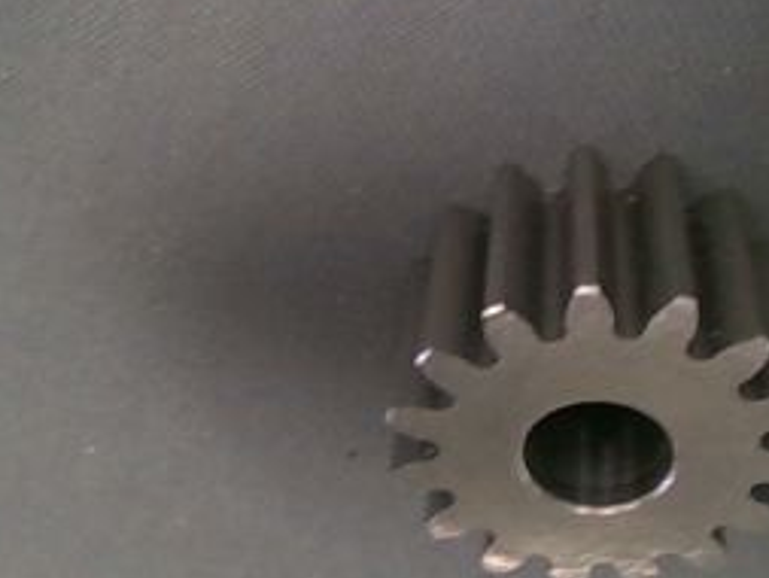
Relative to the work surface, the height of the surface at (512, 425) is 2.3 cm.
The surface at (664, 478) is 2.3 cm above the work surface.
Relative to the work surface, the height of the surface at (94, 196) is 0.0 cm.
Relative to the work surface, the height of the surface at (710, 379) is 2.3 cm.
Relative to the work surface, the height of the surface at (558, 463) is 1.9 cm.
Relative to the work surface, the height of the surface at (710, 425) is 2.3 cm.
